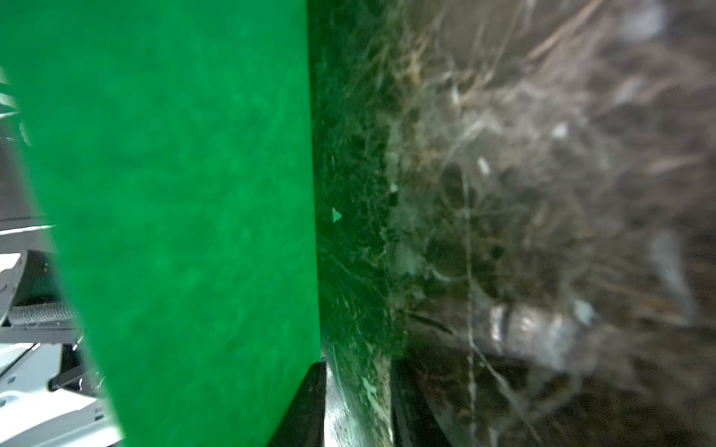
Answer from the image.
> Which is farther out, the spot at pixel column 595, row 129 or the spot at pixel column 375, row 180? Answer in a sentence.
Depth comparison of the spot at pixel column 595, row 129 and the spot at pixel column 375, row 180: the farther is the spot at pixel column 375, row 180.
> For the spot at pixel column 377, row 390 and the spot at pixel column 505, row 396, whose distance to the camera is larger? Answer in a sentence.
Ranking the spot at pixel column 377, row 390 and the spot at pixel column 505, row 396 by depth, the farther comes out as the spot at pixel column 377, row 390.
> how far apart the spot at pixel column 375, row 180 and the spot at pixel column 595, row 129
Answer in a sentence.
The spot at pixel column 595, row 129 lies at a distance from the spot at pixel column 375, row 180 of about 54 mm.
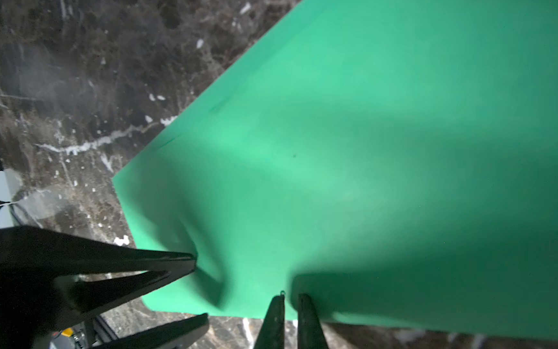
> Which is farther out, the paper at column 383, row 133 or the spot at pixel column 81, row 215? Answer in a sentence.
Depth comparison of the paper at column 383, row 133 and the spot at pixel column 81, row 215: the farther is the spot at pixel column 81, row 215.
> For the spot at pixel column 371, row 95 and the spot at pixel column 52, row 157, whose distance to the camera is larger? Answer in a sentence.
Ranking the spot at pixel column 371, row 95 and the spot at pixel column 52, row 157 by depth, the farther comes out as the spot at pixel column 52, row 157.
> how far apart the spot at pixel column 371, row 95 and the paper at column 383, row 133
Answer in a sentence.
The paper at column 383, row 133 lies at a distance from the spot at pixel column 371, row 95 of about 12 mm.
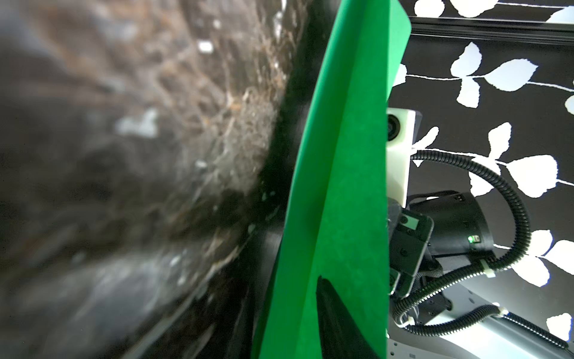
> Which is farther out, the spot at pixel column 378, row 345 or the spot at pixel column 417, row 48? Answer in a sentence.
Depth comparison of the spot at pixel column 378, row 345 and the spot at pixel column 417, row 48: the farther is the spot at pixel column 417, row 48.
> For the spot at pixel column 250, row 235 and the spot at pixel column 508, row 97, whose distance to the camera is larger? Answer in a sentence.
Ranking the spot at pixel column 250, row 235 and the spot at pixel column 508, row 97 by depth, the farther comes out as the spot at pixel column 508, row 97.
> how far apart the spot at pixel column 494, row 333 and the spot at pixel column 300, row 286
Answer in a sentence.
The spot at pixel column 300, row 286 lies at a distance from the spot at pixel column 494, row 333 of about 276 mm.
